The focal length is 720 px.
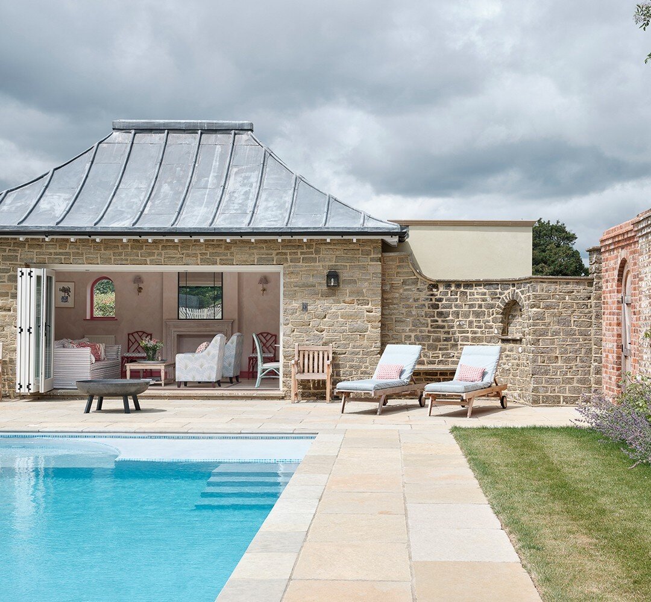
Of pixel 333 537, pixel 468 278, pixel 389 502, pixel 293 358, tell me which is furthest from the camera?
pixel 468 278

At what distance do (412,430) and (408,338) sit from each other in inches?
164

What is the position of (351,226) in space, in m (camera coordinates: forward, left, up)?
(11.98, -0.43, 1.24)

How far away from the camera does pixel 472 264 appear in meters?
16.8

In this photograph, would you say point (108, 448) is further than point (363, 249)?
No

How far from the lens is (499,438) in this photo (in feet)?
26.6

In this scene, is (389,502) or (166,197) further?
(166,197)

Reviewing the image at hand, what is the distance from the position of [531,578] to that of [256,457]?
14.5 ft

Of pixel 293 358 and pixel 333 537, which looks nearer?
pixel 333 537

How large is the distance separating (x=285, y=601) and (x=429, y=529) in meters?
1.49

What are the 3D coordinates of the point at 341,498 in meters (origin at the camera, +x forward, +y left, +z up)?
(5.42, -0.12, -1.48)

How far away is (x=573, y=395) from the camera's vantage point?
11992 mm

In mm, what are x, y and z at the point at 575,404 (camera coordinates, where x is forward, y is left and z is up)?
(11930, -4123, -1697)

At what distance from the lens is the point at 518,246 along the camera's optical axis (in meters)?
16.8

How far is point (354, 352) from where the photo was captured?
12273mm

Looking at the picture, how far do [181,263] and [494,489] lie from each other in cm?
806

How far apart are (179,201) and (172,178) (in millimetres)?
871

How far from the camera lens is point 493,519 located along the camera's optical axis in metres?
4.82

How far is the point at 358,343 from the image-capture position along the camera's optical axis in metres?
12.3

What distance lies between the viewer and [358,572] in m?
3.77

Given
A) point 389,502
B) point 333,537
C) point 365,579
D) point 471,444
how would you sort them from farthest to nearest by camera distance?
point 471,444 → point 389,502 → point 333,537 → point 365,579

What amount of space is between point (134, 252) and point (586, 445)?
26.5 ft

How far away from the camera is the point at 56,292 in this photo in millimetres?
18125
